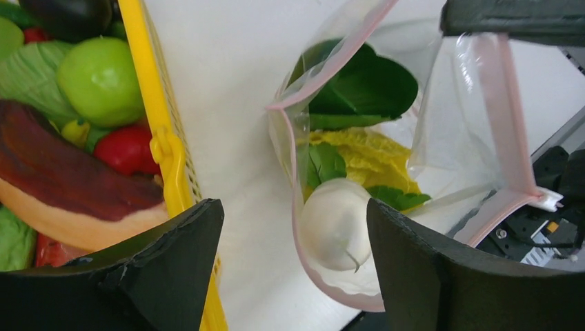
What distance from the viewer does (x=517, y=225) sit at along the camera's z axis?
0.445 metres

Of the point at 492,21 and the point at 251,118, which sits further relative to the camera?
the point at 251,118

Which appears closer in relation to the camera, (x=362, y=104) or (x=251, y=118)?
(x=362, y=104)

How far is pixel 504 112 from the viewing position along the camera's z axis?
138 millimetres

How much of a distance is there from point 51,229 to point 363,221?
0.828 ft

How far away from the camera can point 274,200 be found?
0.433 meters

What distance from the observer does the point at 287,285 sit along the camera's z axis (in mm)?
414

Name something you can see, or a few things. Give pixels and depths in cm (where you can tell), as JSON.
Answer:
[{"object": "yellow cabbage", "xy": [372, 158], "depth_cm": 30.0}, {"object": "pinkish zipper strip", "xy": [507, 117], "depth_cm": 13.7}, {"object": "white radish", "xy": [334, 224]}]

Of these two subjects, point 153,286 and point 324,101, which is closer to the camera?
point 153,286

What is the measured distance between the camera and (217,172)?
43.3cm

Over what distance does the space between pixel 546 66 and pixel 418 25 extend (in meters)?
0.239

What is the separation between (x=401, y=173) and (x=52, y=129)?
33.0 centimetres

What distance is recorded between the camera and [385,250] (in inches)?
4.64

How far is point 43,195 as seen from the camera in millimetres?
248

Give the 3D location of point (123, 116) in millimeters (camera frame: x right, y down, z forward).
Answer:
(-157, -48, 270)

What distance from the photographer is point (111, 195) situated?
0.786 ft

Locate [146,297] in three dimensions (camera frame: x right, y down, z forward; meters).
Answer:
(-0.038, 0.033, 0.076)

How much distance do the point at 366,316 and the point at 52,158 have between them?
410mm
